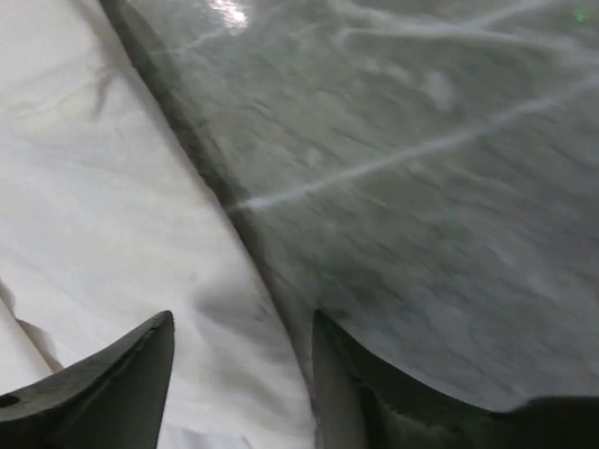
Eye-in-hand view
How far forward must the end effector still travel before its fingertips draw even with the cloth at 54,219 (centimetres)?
4.1 centimetres
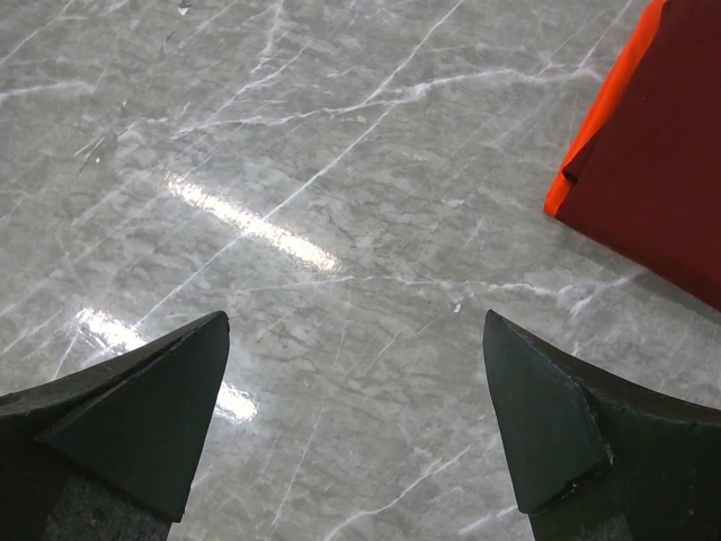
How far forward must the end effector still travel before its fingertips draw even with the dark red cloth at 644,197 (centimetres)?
14.6 centimetres
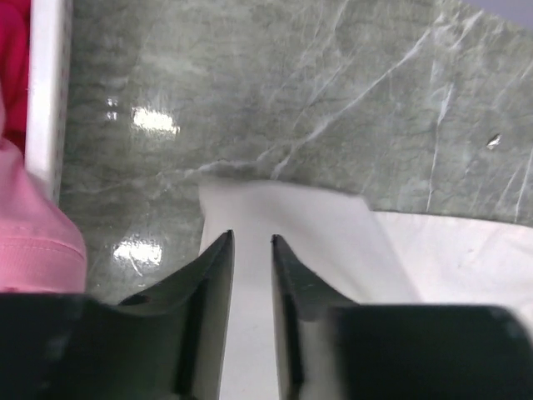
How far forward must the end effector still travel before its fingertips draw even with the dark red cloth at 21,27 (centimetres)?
6.7 centimetres
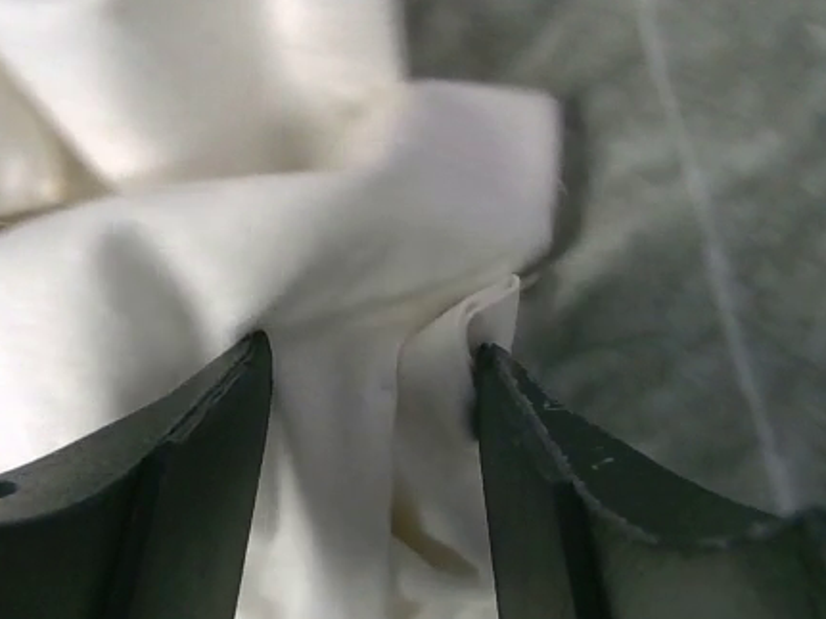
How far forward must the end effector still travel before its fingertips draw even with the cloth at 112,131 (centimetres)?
1.9 centimetres
